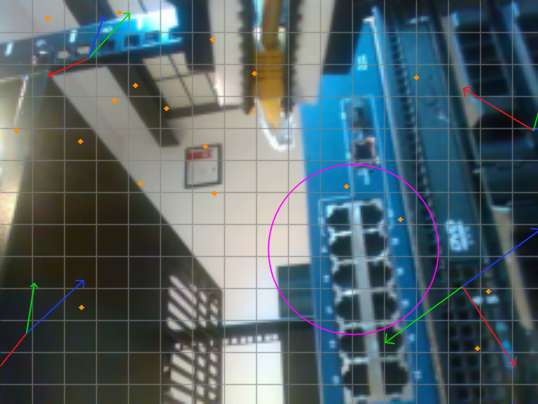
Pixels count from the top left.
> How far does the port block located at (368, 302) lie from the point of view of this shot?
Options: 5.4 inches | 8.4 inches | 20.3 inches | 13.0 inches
8.4 inches
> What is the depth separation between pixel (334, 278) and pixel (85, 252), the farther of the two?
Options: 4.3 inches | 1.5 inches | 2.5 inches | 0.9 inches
4.3 inches
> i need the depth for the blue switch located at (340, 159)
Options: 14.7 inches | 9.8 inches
9.8 inches
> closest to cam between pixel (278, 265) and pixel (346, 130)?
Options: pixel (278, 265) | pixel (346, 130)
pixel (346, 130)
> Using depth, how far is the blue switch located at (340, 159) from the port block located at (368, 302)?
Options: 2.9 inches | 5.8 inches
2.9 inches
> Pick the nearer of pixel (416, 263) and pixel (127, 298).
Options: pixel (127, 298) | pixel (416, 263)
pixel (416, 263)
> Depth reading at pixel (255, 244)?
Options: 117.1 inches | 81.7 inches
117.1 inches
